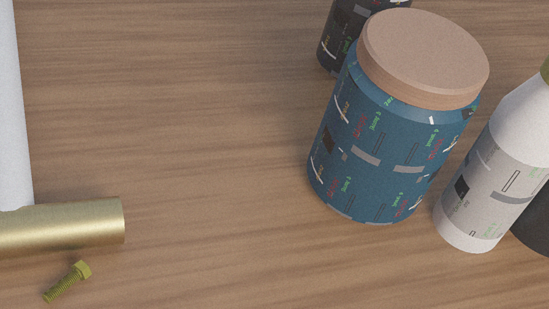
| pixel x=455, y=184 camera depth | 40.3 centimetres. |
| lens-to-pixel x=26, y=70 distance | 44.0 centimetres. |
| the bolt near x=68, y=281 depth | 33.7 centimetres. |
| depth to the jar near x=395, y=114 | 34.3 centimetres. |
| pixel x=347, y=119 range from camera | 36.7 centimetres. |
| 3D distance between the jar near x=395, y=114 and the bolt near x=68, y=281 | 18.7 centimetres. |
